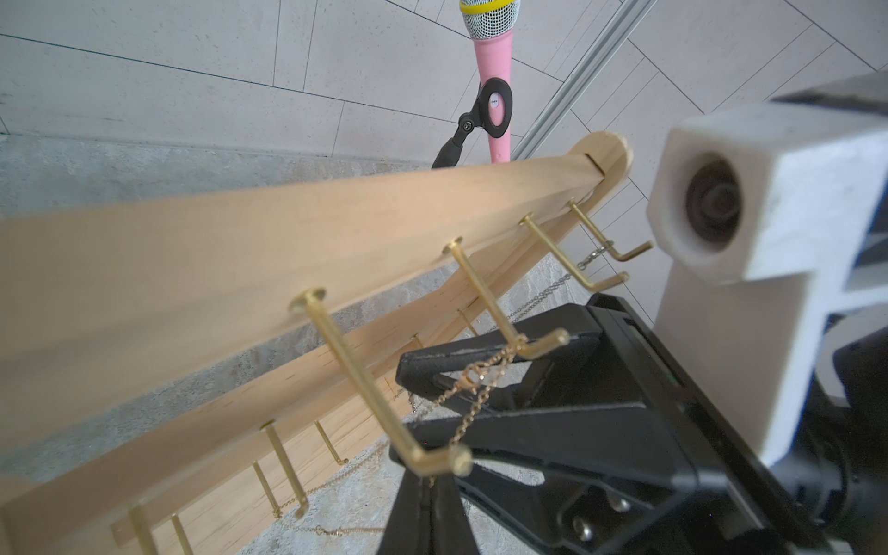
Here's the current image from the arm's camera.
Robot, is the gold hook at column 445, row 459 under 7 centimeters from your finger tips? yes
